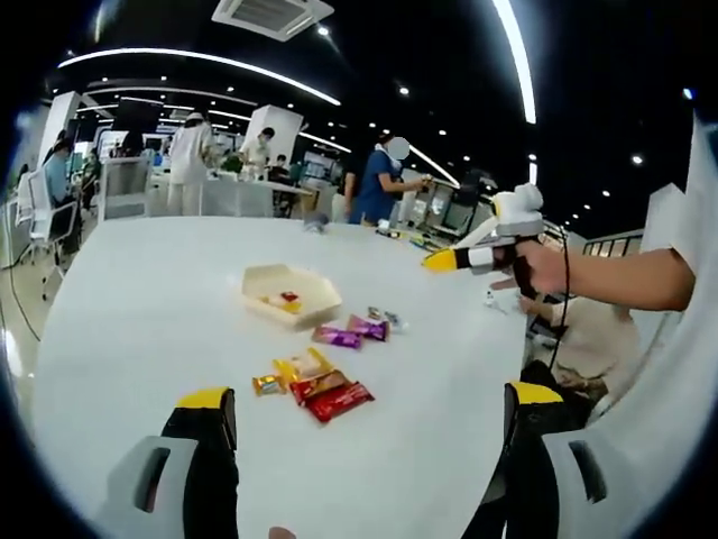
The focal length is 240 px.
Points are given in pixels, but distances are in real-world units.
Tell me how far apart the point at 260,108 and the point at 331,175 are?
8.774 feet

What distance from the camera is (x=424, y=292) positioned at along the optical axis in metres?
0.758

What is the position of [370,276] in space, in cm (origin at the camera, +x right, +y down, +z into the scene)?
(1.8, -0.3, 74.6)

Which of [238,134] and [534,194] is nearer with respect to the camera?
[534,194]

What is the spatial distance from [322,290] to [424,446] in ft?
1.244

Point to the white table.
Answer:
(145, 292)

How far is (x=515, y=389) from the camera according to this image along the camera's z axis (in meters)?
0.088

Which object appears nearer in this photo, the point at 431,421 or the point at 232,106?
the point at 431,421

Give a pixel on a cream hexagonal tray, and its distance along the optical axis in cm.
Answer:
[290, 293], 45.8 cm

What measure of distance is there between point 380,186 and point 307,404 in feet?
5.475

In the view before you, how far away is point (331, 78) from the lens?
3113 millimetres

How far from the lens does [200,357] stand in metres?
0.256

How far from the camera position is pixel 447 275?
1.053m

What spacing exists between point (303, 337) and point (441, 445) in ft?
0.895

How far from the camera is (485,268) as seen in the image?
0.293m

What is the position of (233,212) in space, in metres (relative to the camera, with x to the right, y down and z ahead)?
(-0.652, -0.323, 1.024)

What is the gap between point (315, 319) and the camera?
43.9 centimetres

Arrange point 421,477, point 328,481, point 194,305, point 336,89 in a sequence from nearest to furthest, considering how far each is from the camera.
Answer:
point 328,481, point 421,477, point 194,305, point 336,89

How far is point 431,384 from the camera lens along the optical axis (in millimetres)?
358
